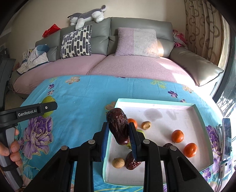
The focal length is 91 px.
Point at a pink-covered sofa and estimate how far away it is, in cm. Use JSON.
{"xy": [132, 64], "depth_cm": 54.1}
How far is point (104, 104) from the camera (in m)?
0.307
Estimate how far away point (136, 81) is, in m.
0.401
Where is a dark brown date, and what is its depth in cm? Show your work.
Pixel: (118, 127)
Edge pixels: (113, 108), (124, 145)
Apparent size = sqrt((124 - 113)^2 + (145 - 108)^2) = 39 px
Real size: about 5.4 cm
Depth = focal length * real size / apparent size = 91 * 5.4 / 39 = 12.6 cm
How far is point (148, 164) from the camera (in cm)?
5.1
